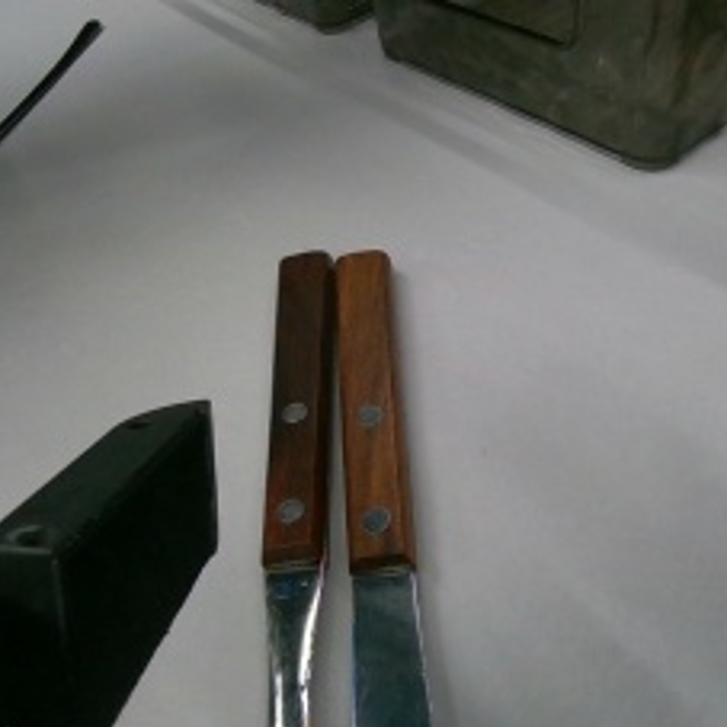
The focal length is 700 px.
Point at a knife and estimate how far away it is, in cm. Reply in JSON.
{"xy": [302, 360], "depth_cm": 17.4}
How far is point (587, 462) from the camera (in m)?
0.155
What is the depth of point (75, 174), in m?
0.272
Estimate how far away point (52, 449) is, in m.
0.179
